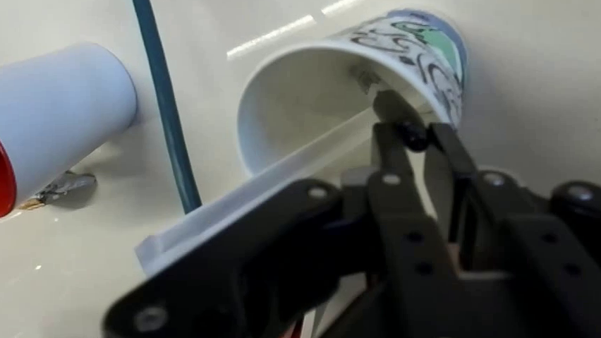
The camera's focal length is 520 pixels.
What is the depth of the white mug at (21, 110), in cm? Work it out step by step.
Actual span: about 8.1 cm
Edges: (10, 64), (42, 189)
Apparent span = sqrt((42 - 10)^2 + (189 - 64)^2) = 129 px
Distance = focal length * actual span / apparent span = 520 * 8.1 / 129 = 32.7 cm
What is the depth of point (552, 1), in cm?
24.7
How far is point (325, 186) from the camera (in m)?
0.12
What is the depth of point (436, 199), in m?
0.15
